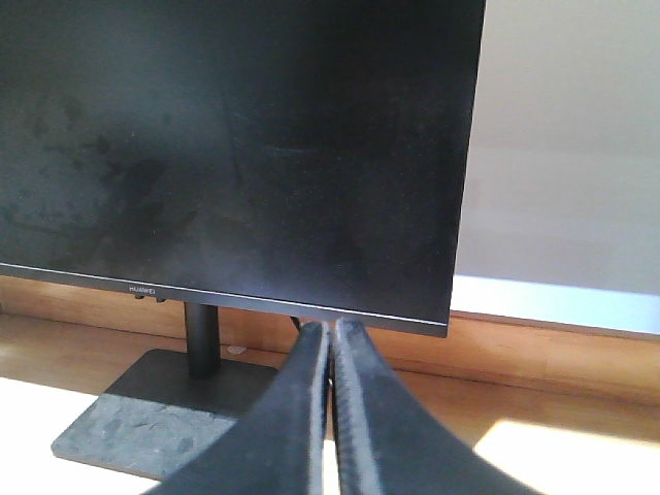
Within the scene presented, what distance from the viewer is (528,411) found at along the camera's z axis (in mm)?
569

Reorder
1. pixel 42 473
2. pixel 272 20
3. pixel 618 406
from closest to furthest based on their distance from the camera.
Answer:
pixel 272 20 → pixel 42 473 → pixel 618 406

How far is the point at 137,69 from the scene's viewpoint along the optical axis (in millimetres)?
407

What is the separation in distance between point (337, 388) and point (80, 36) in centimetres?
40.9

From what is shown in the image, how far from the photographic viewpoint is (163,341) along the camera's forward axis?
0.685 metres

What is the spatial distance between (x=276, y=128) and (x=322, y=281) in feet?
0.422

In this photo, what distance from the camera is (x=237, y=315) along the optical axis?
666 millimetres

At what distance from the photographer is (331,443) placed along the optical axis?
50.4 cm

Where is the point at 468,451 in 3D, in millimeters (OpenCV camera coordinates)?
(19, 29, 69)

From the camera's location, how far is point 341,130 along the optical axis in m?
0.385

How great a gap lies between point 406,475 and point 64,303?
0.765 m

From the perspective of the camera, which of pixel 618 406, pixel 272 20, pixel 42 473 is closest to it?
pixel 272 20

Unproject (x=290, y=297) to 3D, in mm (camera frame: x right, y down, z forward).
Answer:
(-33, 56, 435)

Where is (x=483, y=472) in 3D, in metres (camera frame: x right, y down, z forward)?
(0.019, 0.030, 0.064)

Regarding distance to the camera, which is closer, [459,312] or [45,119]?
[45,119]

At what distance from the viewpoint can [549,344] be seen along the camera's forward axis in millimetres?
589

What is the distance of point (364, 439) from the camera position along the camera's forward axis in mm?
73

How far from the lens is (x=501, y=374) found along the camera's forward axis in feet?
2.012

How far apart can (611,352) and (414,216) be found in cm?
34.3

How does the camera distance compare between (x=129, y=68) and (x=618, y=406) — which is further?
(x=618, y=406)

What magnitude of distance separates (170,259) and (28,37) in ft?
0.698

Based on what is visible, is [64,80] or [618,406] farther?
[618,406]

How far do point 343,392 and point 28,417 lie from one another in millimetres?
570
